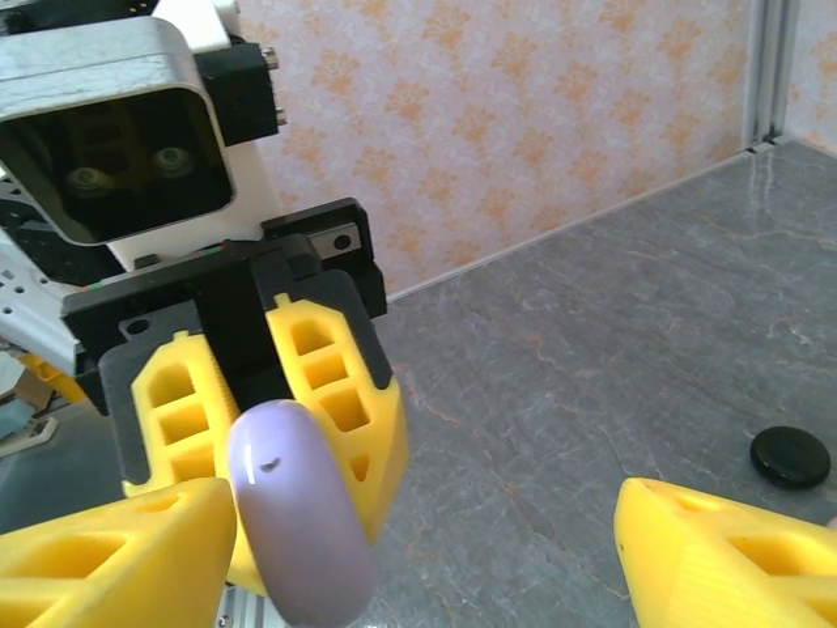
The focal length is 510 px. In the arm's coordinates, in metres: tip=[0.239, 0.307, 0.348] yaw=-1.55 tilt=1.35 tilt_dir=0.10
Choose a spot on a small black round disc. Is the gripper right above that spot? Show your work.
Small black round disc: at (790, 457)
Where the gripper would land: below the picture
Gap right in the picture ≈ 0.183 m
Gap up in the picture ≈ 0.170 m
Picture right, in the arm's axes = (cos(yaw), sin(yaw)) = (cos(-1.55), sin(-1.55)) = (0.021, -1.000)
Picture up, in the arm's axes = (-sin(yaw), cos(yaw)) = (1.000, 0.021)
Move = gap right · picture right + gap up · picture up = 0.183 · (0.021, -1.000) + 0.170 · (1.000, 0.021) = (0.174, -0.179) m
New position = tip + move = (0.239, 0.307) + (0.174, -0.179) = (0.413, 0.128) m
Distance to move = √(0.174² + (-0.179)²) = 0.250 m
Lined up (within 0.02 m)? 0.250 ≥ 0.02, so no
